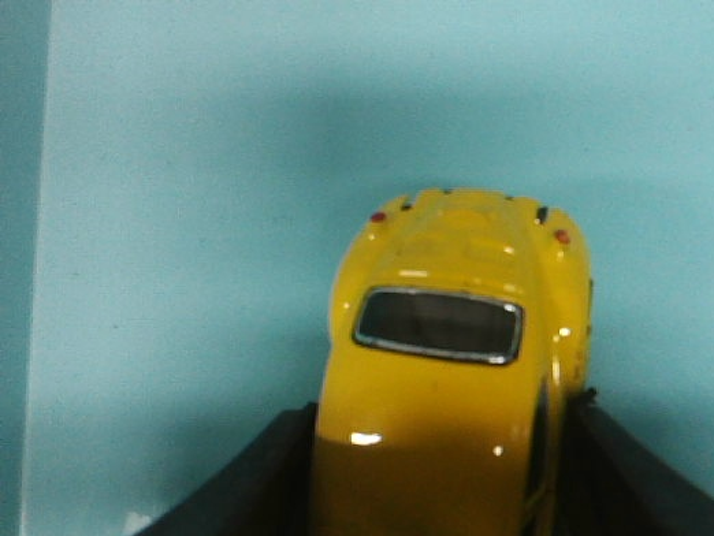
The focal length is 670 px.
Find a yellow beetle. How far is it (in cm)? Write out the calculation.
Pixel: (460, 320)
Edge pixels: (319, 413), (558, 441)
Size in the image = √((558 − 319)² + (441 − 413)²) = 241 px
True size ≈ 4.1 cm
Distance from the camera = focal length × true size / size in the image = 670 × 4.1 / 241 = 11.4 cm
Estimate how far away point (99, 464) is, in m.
0.160
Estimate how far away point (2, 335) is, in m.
0.141
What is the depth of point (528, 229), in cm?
12.7
